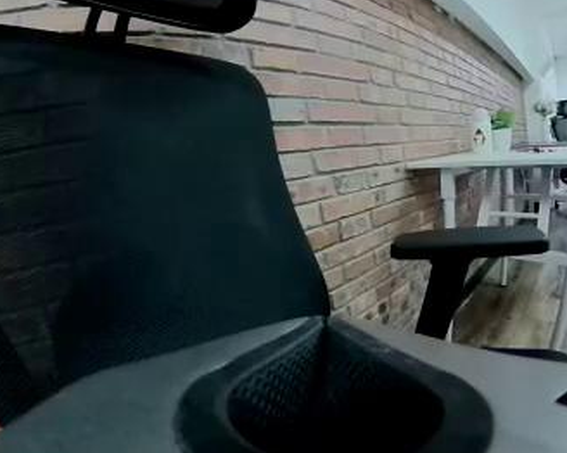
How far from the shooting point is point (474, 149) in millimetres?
900

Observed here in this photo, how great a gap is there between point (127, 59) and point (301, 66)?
401 millimetres

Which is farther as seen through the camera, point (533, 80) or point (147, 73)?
point (533, 80)

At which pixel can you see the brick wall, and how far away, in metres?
(341, 47), 0.608 metres

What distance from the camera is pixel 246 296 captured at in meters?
0.370

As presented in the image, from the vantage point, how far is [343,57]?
615 mm

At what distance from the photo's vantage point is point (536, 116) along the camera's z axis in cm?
186.3

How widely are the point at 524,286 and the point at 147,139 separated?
180.4cm

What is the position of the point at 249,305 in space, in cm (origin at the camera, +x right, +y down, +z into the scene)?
(-4.9, 11.2, 36.9)

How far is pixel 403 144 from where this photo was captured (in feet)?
2.572

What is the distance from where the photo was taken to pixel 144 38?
1.249 ft

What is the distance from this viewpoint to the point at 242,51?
481 millimetres

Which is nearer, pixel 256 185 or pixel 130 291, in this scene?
pixel 130 291

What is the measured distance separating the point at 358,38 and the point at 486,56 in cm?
149.5

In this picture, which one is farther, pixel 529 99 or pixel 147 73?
pixel 529 99

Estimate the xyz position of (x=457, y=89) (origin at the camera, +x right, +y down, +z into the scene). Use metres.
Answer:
(0.852, -0.671, 0.989)

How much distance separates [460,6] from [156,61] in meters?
1.396

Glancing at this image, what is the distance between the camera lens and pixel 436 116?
35.01 inches
